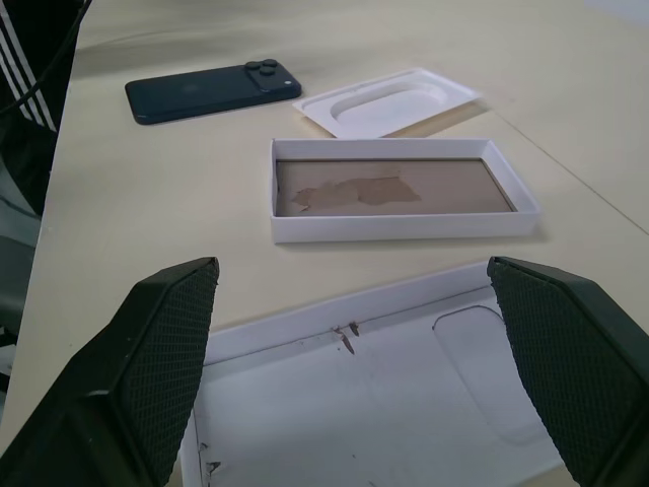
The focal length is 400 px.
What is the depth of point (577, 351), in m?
0.07
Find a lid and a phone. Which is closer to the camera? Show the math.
Lid: at (407, 387), depth ≈ 18.4 cm
Phone: at (213, 89), depth ≈ 38.0 cm
Compare the depths: 18.4 < 38.0
Closer: lid
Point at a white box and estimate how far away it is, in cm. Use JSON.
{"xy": [397, 193], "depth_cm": 28.3}
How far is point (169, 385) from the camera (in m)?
0.07
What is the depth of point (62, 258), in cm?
24.2
